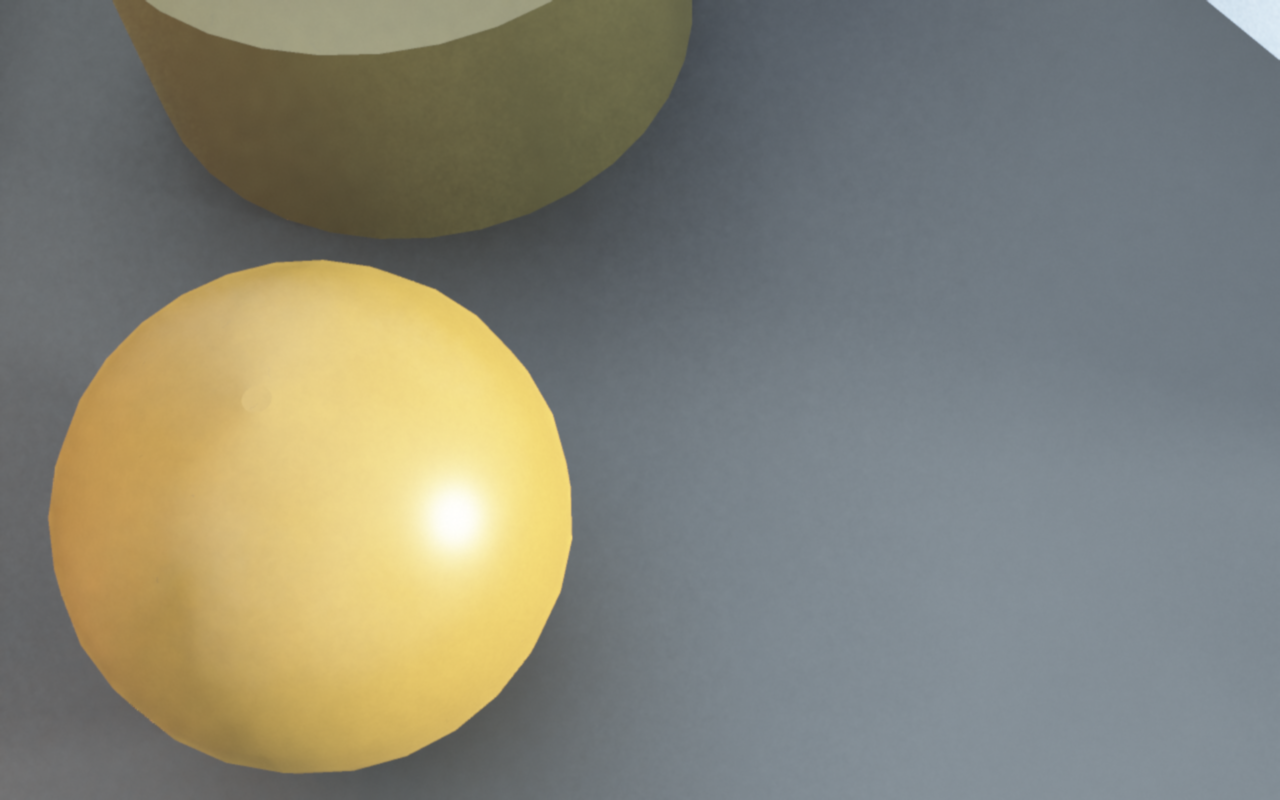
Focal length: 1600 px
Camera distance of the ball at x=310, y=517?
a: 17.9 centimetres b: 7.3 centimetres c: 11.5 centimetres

a

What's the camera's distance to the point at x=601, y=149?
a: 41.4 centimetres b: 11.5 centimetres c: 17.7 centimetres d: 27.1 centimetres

d

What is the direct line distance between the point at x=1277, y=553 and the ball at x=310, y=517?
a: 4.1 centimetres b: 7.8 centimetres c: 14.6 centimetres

c

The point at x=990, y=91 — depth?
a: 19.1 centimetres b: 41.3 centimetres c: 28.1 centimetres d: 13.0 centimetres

c

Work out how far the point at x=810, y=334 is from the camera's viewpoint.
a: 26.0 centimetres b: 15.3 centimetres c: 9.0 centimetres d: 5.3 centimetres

a

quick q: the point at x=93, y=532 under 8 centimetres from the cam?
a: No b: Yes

a

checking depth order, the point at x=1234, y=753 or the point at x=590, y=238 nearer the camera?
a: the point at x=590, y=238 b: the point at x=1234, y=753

b

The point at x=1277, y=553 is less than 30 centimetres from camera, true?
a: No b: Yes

b

